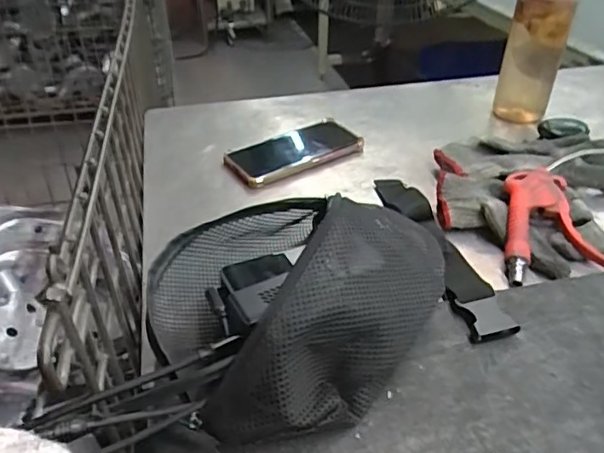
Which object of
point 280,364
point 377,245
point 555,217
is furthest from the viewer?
point 555,217

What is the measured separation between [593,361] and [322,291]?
8.77 inches

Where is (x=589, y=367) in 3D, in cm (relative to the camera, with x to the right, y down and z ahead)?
(21.6, 10.6, 41.1)

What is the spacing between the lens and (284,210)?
1.638 ft

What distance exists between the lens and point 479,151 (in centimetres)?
65.7

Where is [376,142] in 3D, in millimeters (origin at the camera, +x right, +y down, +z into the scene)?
(97, -110, 716)

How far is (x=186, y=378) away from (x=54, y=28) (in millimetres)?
2075

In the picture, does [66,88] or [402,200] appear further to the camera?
[66,88]

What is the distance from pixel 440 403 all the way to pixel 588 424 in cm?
9.7

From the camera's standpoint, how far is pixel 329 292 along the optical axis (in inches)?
14.23

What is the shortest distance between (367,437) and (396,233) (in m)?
0.164

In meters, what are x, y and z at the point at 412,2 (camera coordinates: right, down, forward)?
(0.267, -0.539, 1.319)

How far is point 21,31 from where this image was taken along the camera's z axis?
7.132 feet

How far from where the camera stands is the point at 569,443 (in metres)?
0.358

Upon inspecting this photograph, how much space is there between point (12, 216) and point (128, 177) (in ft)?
2.304

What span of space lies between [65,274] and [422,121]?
1.913 ft

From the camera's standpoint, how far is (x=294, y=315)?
0.345 m

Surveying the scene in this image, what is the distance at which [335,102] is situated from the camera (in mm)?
816

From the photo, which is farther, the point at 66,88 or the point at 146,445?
the point at 66,88

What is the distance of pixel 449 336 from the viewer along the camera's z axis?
43.8 centimetres

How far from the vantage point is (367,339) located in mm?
370

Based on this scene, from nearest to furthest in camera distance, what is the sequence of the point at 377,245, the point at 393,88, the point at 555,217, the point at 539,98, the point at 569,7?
1. the point at 377,245
2. the point at 555,217
3. the point at 569,7
4. the point at 539,98
5. the point at 393,88

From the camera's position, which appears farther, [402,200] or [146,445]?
[402,200]
